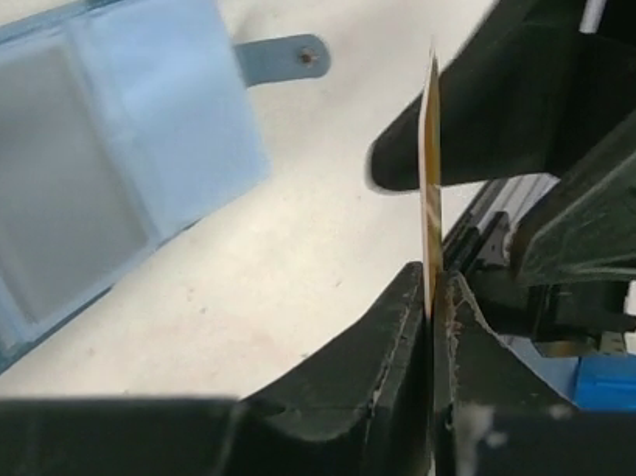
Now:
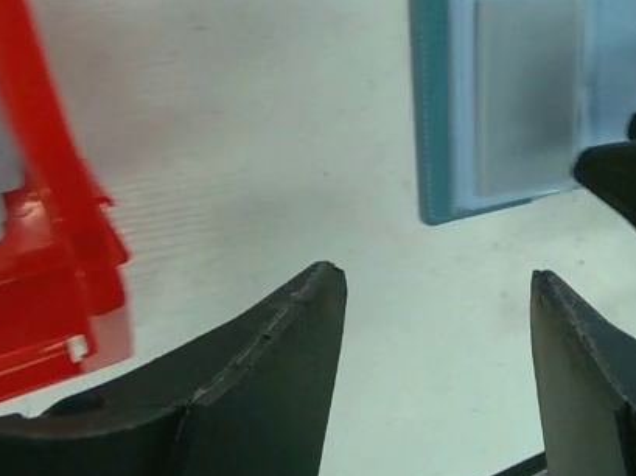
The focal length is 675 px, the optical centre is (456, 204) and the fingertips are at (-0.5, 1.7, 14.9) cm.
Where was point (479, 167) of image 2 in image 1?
[20, 288]
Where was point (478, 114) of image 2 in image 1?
out of view
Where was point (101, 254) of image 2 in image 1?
out of view
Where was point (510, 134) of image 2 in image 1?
[44, 232]
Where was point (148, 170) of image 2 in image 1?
out of view
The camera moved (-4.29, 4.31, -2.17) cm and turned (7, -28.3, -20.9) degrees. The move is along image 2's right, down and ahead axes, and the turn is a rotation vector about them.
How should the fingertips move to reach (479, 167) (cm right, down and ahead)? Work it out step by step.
In image 1: (20, 288)
Lens distortion: small
Corrected for the turn = (20, 288) rotated by (-7, 28.3, 20.9) degrees = (380, 270)
Shift in y = 270 − 167 = 103 px
Pixels from centre = 270 − 204 = 66 px
Depth = (focal length × move down − pixels from centre × move ahead) / shift = (675 × 4.31 − 66 × (-2.17)) / 103 = (2909.25 − (-143.22)) / 103 = 3052.47 / 103 = 29.6 cm
Right of the camera = (x − centre x) × depth / focal length = (479 − 456) × 29.6 / 675 = 1.0 cm
Down from the camera = (y − centre y) × depth / focal length = (167 − 204) × 29.6 / 675 = -1.6 cm
From the fingertips = (right, down, depth) − fingertips = (1.0, -1.6, 29.6) − (-0.5, 1.7, 14.9) = (1.5, -3.3, 14.7) cm
Between the fingers? no
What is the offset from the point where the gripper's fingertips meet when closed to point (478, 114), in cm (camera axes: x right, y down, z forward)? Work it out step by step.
In image 1: out of view, so can't triangulate
Estimated depth ≈ 29.0 cm
Right of the camera = (x − centre x) × depth / focal length = (478 − 456) × 29.0 / 675 = 0.9 cm
Down from the camera = (y − centre y) × depth / focal length = (114 − 204) × 29.0 / 675 = -3.9 cm
From the fingertips = (right, down, depth) − fingertips = (0.9, -3.9, 29.0) − (-0.5, 1.7, 14.9) = (1.4, -5.6, 14.1) cm
Between the fingers? no
